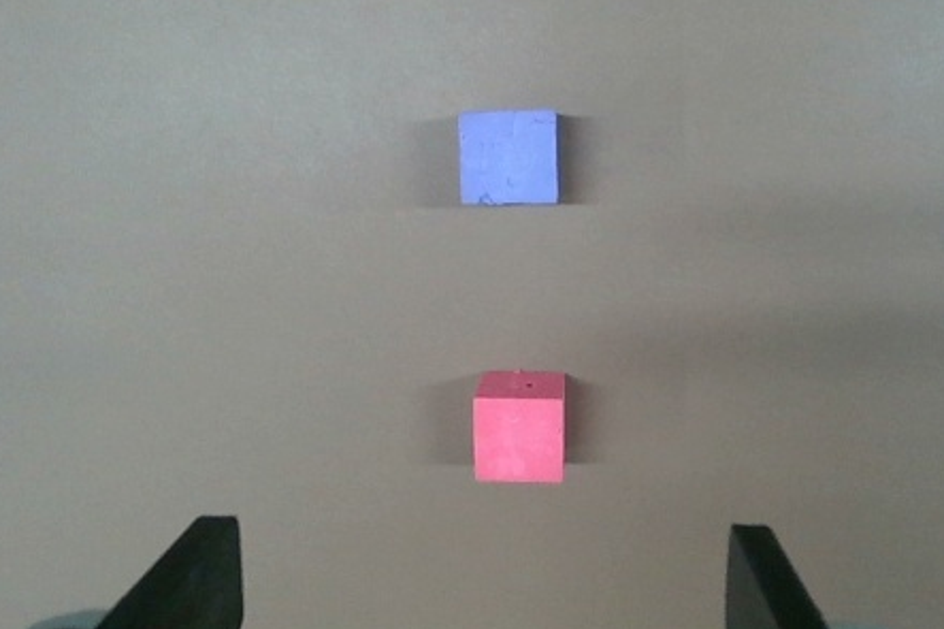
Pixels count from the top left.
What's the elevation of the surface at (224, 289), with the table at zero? 0.0 cm
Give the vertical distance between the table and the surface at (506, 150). 5.8 cm
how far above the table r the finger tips 43.3 cm
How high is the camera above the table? 58.5 cm
